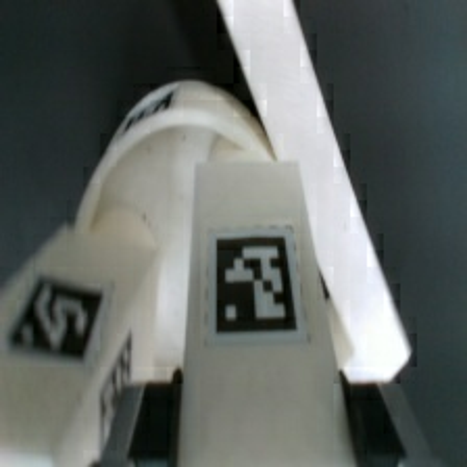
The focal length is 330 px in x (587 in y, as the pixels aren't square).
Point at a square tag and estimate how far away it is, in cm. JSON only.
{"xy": [61, 320], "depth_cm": 10.9}
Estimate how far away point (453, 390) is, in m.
0.204
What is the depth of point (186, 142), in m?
0.151
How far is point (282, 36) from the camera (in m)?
0.117
